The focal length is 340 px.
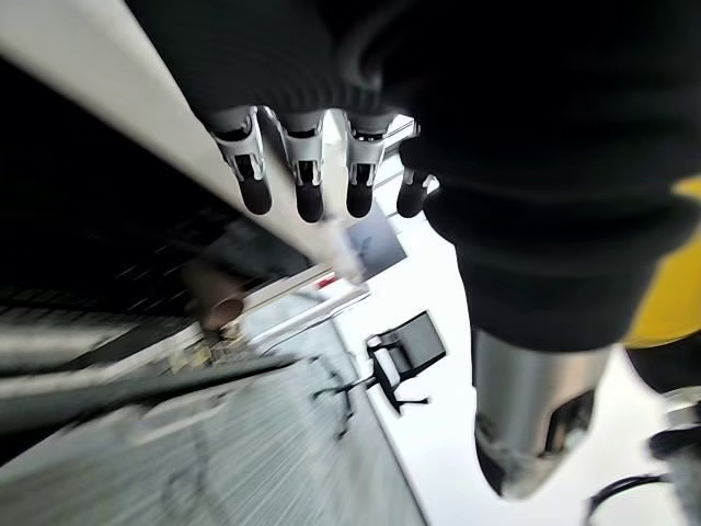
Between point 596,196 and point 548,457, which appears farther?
point 548,457

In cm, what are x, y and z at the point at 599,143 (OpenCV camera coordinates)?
(2.9, -1.7, 4.0)

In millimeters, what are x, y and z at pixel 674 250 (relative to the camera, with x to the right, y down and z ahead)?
(45, -5, 47)

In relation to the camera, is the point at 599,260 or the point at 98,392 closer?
the point at 599,260

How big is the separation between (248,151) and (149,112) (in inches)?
2.91

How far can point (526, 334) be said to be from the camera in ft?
0.281

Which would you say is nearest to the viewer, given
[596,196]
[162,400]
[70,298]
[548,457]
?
[596,196]

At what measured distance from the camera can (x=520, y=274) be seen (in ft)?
0.227

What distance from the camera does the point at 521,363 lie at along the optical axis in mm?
94

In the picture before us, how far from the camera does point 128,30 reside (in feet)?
0.458

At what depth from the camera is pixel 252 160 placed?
15.1 centimetres

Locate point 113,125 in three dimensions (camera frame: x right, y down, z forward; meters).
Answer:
(-0.132, -0.086, 0.186)

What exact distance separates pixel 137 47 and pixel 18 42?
41 mm

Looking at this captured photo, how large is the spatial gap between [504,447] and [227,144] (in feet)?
0.518

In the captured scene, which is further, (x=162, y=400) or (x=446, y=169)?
(x=162, y=400)

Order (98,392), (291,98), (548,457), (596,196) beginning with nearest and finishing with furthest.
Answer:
(596,196)
(291,98)
(548,457)
(98,392)

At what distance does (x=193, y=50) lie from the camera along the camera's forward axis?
0.183 feet

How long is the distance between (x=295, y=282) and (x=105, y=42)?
62.3 centimetres

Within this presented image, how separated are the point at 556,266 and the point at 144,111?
0.663ft

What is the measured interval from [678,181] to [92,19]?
189 mm

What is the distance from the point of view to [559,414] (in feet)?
0.344

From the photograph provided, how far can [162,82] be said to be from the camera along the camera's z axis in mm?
166

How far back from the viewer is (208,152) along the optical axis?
219 millimetres
